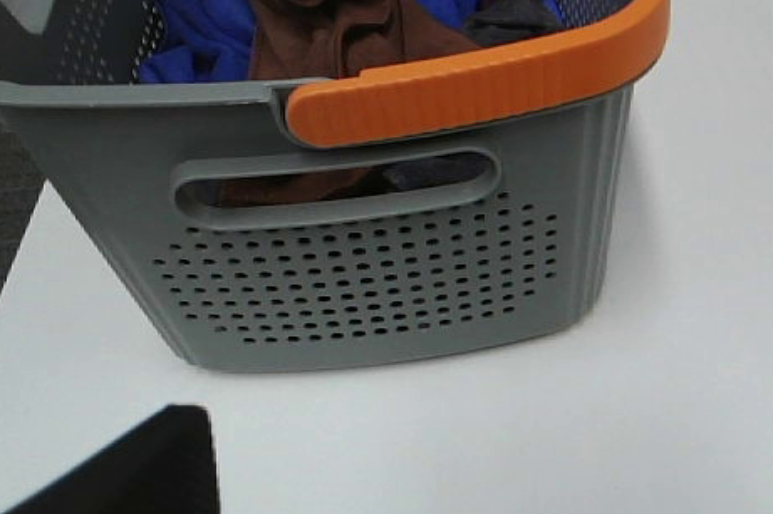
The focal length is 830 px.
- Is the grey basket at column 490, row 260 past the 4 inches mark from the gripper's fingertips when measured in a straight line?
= Yes
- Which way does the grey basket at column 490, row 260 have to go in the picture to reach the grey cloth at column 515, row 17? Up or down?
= up
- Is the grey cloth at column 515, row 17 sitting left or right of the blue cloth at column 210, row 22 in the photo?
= right
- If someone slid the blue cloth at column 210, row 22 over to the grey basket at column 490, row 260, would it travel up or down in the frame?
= down
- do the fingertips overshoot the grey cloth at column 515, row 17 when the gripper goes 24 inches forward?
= Yes
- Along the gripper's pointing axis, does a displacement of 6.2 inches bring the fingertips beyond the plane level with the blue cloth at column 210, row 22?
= No
